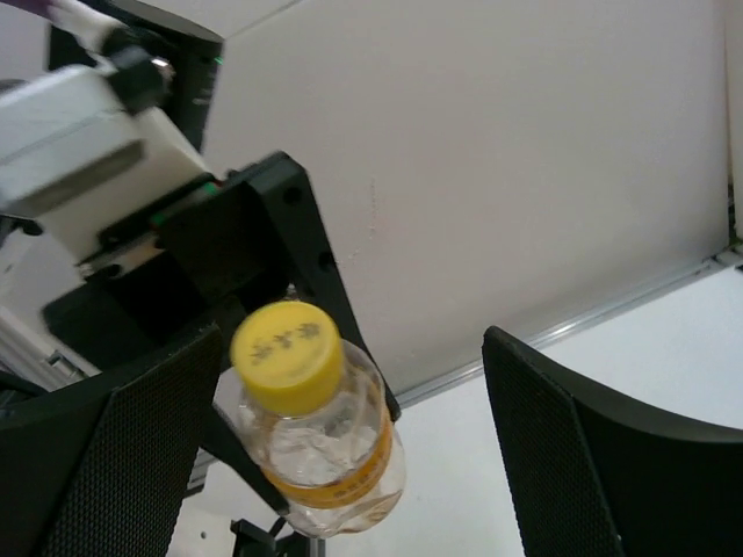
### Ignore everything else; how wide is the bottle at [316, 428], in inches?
Roughly 2.0 in

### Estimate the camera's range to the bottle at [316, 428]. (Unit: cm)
Roughly 14.5 cm

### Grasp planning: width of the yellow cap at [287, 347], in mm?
Roughly 31 mm

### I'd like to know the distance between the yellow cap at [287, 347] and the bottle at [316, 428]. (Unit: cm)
Roughly 3.0 cm

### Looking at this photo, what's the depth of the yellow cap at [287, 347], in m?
Roughly 0.135 m

